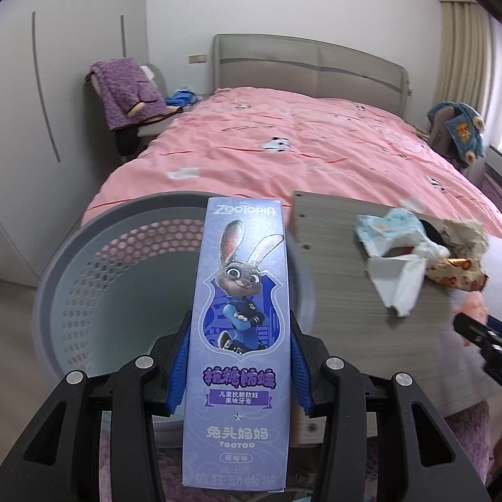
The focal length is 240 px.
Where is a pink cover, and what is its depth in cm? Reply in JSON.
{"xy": [346, 148], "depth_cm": 64.6}
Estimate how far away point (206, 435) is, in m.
0.075
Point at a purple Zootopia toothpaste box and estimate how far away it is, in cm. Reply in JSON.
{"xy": [236, 399], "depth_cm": 8.3}
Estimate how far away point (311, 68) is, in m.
1.504
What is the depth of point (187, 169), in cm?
50.7
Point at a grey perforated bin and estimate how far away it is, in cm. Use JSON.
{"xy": [118, 288], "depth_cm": 29.9}
